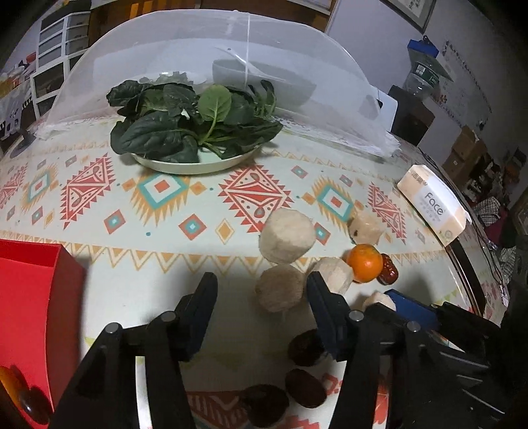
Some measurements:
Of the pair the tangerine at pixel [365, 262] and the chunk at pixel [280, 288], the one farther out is the tangerine.
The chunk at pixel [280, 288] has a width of 3 cm.
